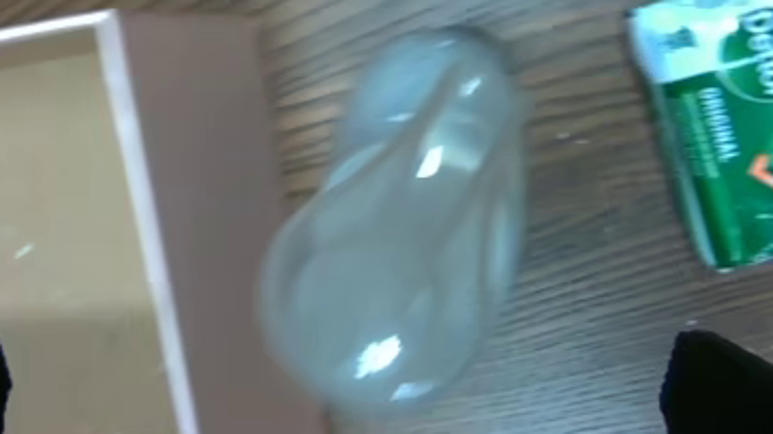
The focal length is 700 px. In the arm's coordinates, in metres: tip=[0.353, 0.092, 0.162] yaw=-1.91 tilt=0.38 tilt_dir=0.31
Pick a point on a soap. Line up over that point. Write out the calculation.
Soap: pixel (761, 135)
Where the gripper would land: (428, 162)
Error right in the image ≈ 0.101 m
Error up in the image ≈ 0.015 m
Image right, in the arm's axes = (cos(yaw), sin(yaw)) = (cos(-1.91), sin(-1.91)) = (-0.333, -0.943)
Image up, in the arm's axes = (-sin(yaw), cos(yaw)) = (0.943, -0.333)
Move = error right * image right + error up * image up = 0.101 * (-0.333, -0.943) + 0.015 * (0.943, -0.333) = (-0.019, -0.100) m
New position = tip + move = (0.353, 0.092) + (-0.019, -0.100) = (0.334, -0.008) m
Length of the move = sqrt((-0.019)^2 + (-0.100)^2) = 0.102 m
Lined up already (within 0.02 m)? 0.102 >= 0.02, so no
